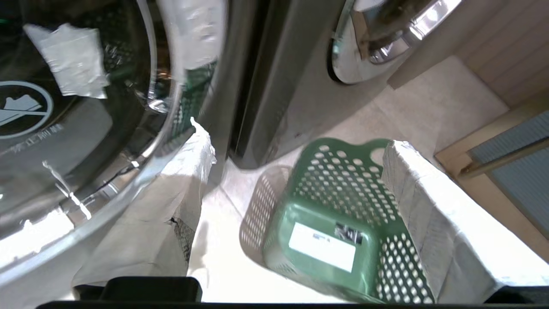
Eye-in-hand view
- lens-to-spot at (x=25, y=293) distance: 361 mm
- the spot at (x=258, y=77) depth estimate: 399 mm
